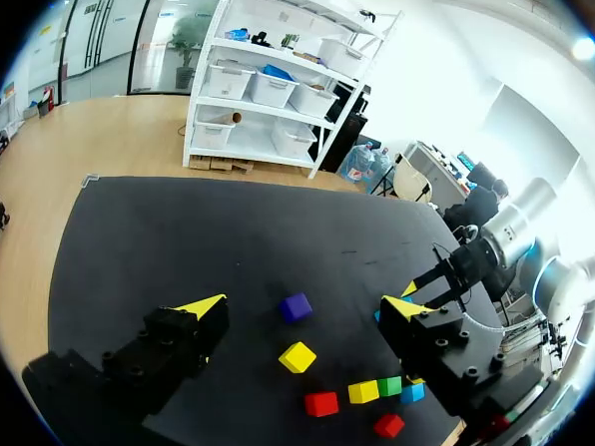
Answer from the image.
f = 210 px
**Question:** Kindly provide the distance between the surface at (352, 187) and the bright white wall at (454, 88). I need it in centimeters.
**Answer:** 238.2 cm.

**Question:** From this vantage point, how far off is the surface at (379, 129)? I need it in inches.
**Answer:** 96.0 in.

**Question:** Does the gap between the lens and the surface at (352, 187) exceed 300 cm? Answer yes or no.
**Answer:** No.

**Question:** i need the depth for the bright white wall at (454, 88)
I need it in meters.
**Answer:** 1.973 m.

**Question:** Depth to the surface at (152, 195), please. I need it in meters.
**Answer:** 0.309 m.

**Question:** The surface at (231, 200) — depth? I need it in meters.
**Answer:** 0.379 m.

